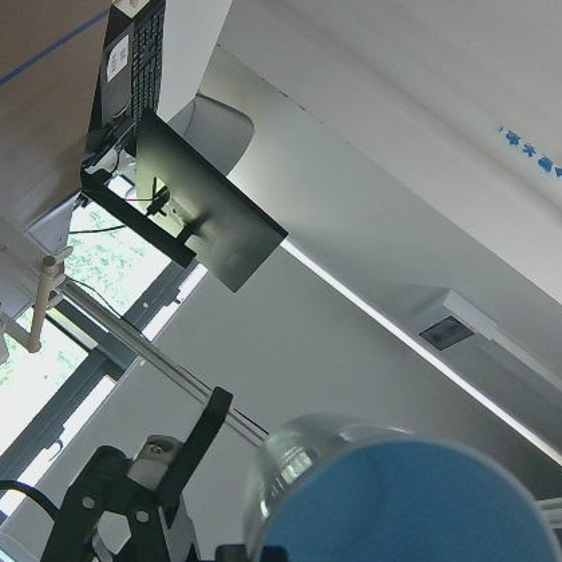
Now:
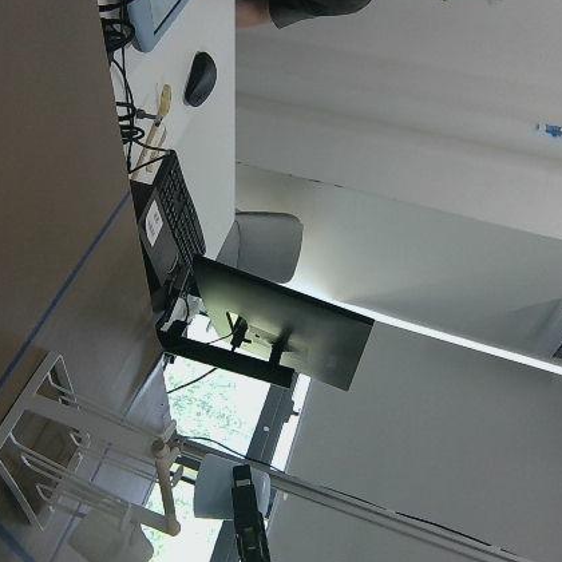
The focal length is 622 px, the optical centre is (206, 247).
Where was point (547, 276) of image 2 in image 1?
[446, 264]
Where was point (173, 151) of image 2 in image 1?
out of view
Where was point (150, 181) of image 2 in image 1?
[131, 14]
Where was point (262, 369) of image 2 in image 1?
[167, 243]
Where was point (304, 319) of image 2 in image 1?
[225, 209]
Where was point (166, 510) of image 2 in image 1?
[33, 328]
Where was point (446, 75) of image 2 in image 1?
[444, 45]
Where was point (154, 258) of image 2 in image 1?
[105, 95]
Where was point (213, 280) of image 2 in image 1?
[154, 140]
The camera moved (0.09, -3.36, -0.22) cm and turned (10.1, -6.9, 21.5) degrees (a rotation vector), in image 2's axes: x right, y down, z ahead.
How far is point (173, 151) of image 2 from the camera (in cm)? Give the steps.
In image 1: out of view, so can't triangulate
Depth ≈ 119.6 cm
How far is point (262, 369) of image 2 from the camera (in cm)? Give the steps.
In image 1: (167, 243)
Lens distortion: small
Without the rotation = (167, 243) rotated by (-10.1, 6.9, -21.5) degrees = (262, 352)
Parallax in y = 352 − 369 = -17 px
Pixels from centre = 352 − 247 = 105 px
Depth = (focal length × move down − pixels from centre × move ahead) ÷ parallax = (622 × (-3.36) − 105 × (-0.22)) ÷ (-17) = (-2089.92 − (-23.1)) ÷ (-17) = -2066.82 ÷ (-17) = 121.6 cm
